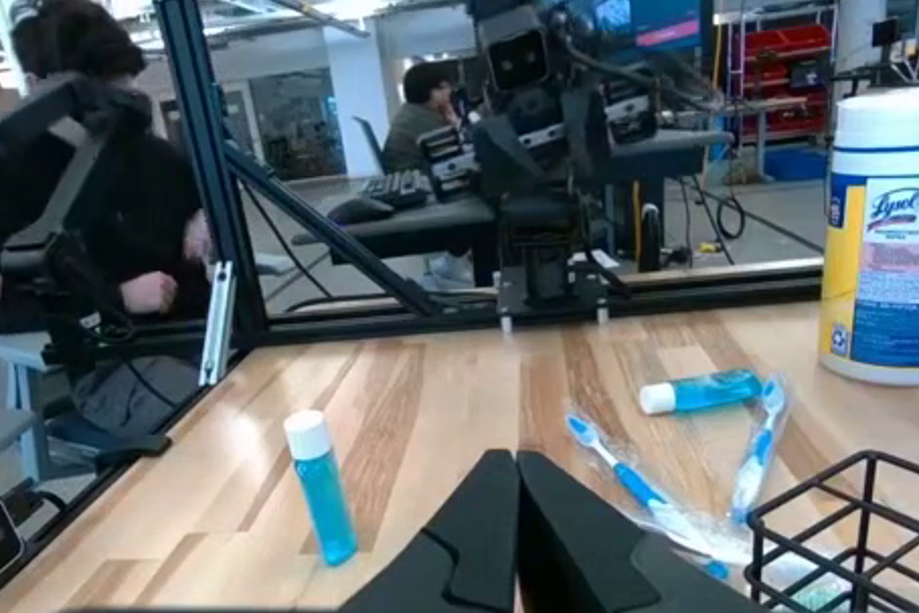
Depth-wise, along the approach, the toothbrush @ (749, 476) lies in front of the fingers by 27.4 centimetres.
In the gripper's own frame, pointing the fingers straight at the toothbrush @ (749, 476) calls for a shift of 18.0 centimetres right and 15.9 centimetres down.
